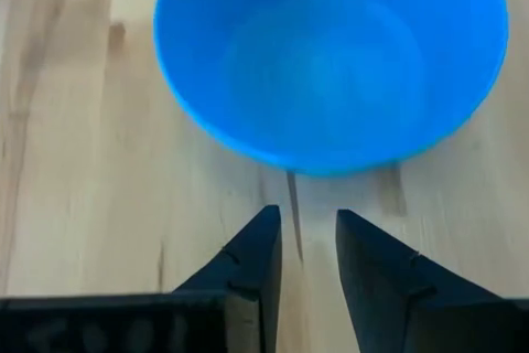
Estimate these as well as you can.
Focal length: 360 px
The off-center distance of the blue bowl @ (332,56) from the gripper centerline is 1.3 cm to the right.
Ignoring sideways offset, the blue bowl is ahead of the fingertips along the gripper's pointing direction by 7.2 cm.
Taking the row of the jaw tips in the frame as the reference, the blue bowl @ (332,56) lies above it.
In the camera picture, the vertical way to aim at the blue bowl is up.
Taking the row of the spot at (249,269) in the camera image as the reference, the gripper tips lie above it.
